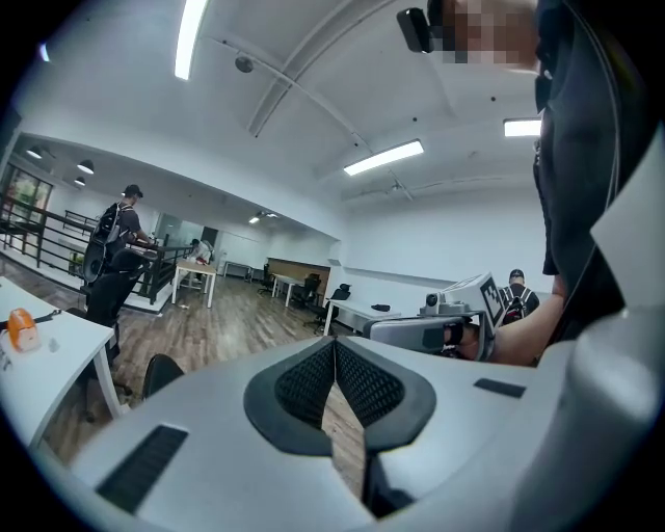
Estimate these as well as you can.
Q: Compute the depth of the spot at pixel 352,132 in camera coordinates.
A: 1699 millimetres.
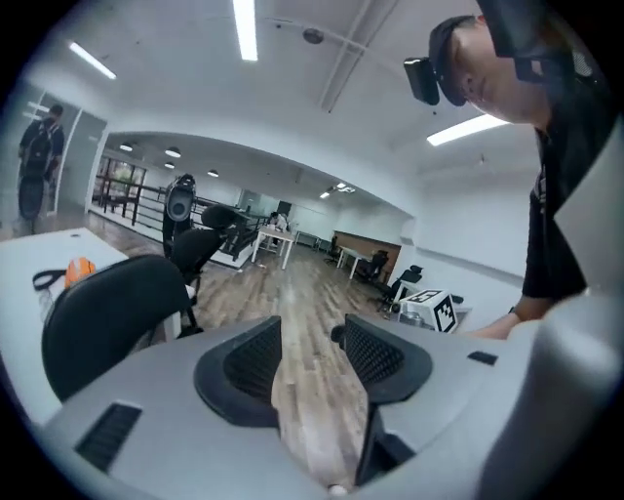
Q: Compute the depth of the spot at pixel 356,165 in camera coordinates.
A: 2547 millimetres.
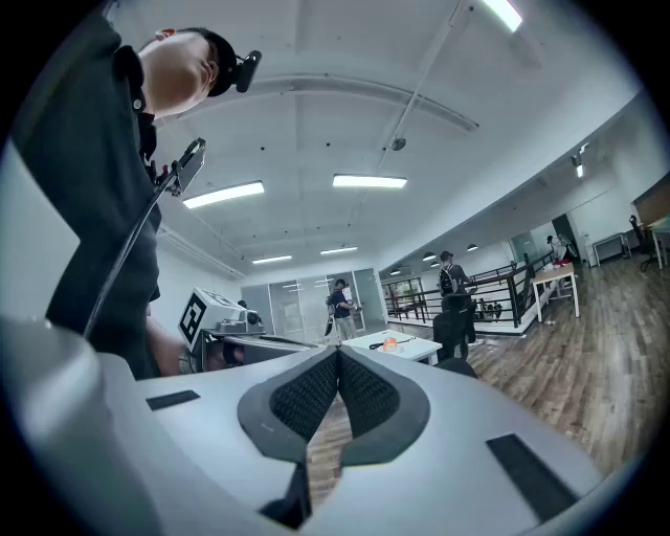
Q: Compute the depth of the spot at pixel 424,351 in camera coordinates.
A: 926 millimetres.
